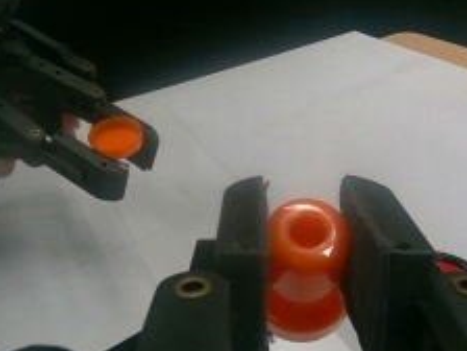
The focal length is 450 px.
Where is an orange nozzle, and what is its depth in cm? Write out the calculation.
Position in the image: (115, 132)
Edges: (88, 137), (142, 137)
Size in the image = 142 - 88 = 54 px
Actual size ≈ 2.6 cm
Distance from the camera = focal length · actual size / size in the image = 450 · 2.6 / 54 = 21.7 cm
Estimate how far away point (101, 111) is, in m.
0.240
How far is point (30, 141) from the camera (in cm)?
21.0
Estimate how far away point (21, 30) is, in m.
0.248
